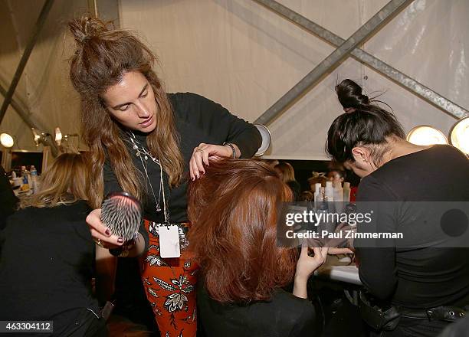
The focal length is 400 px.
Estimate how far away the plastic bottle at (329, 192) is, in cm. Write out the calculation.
Opposite edges: (329, 181), (329, 201)
Physical size ≈ 11.7 cm
Size in the image = 201 - 181 = 20 px
Depth = focal length * physical size / size in the image = 400 * 11.7 / 20 = 234.0 cm
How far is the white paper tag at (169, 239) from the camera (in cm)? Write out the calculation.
Opposite edges: (167, 225), (170, 258)
Physical size ≈ 12.3 cm
Size in the image = sqrt((170 - 167)^2 + (258 - 225)^2) = 33 px
Depth = focal length * physical size / size in the image = 400 * 12.3 / 33 = 149.1 cm
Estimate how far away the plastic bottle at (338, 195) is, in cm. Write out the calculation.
Opposite edges: (338, 182), (338, 212)
Physical size ≈ 17.3 cm
Size in the image = 212 - 182 = 30 px
Depth = focal length * physical size / size in the image = 400 * 17.3 / 30 = 230.7 cm
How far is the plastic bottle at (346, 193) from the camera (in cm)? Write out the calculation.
Opposite edges: (346, 182), (346, 201)
Physical size ≈ 11.5 cm
Size in the image = 201 - 182 = 19 px
Depth = focal length * physical size / size in the image = 400 * 11.5 / 19 = 242.1 cm
